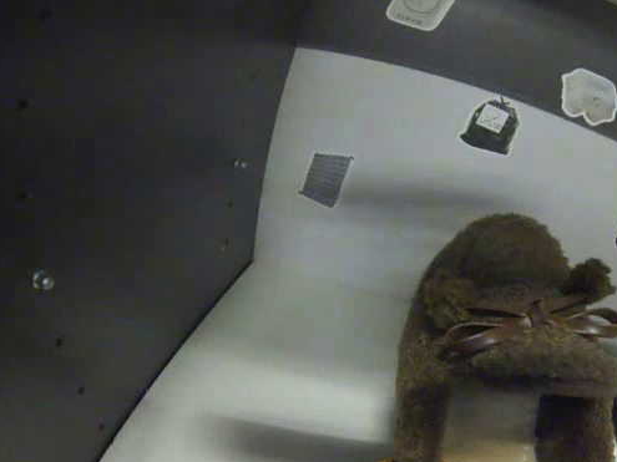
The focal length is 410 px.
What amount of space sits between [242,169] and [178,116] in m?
0.097

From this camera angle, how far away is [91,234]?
0.132 metres

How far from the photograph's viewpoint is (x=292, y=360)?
25.3cm

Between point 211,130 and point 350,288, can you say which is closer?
point 211,130

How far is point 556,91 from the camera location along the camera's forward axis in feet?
0.712

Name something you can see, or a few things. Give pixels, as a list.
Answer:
- brown fuzzy shoe [507,331]

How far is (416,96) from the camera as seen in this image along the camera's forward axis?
9.83 inches

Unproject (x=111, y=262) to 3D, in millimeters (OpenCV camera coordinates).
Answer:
(-82, 11, 150)

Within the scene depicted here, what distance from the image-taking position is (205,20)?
0.144m

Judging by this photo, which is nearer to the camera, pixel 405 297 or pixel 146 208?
pixel 146 208

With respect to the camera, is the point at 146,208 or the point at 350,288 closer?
the point at 146,208

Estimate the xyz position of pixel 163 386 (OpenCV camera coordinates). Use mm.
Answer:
(-92, 98, 211)

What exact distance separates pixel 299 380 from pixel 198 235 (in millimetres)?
119

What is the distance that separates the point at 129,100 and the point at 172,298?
0.130 m

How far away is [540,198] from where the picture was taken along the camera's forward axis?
0.252 meters

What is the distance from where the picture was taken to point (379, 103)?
259mm

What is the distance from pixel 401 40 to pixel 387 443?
11.35 inches

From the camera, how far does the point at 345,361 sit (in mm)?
257
